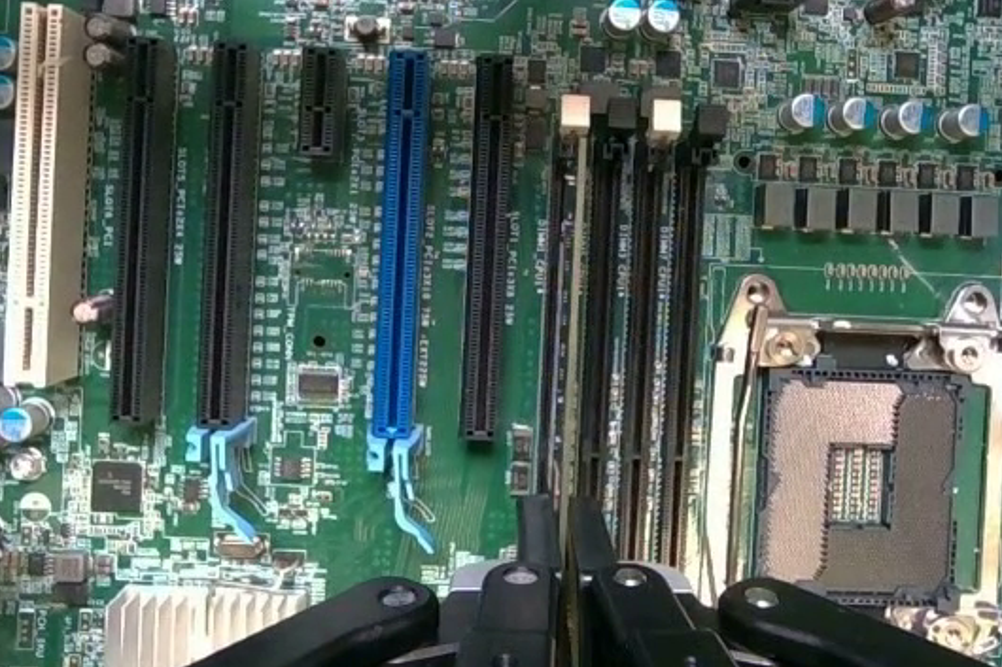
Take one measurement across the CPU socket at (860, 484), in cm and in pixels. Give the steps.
Actual size: about 5.0 cm
Endpoints: (756, 479), (951, 490)
Size in pixels = sqrt((951 - 756)^2 + (490 - 479)^2) = 195 px
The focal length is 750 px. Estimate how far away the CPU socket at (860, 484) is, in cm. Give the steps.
Distance = focal length * actual size / size in pixels = 750 * 5.0 / 195 = 19.2 cm
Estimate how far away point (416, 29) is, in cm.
18.3
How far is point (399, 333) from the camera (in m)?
0.175
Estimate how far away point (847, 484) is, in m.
0.185
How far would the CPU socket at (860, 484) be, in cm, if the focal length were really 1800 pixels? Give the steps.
Distance = focal length * actual size / size in pixels = 1800 * 5.0 / 195 = 46.2 cm
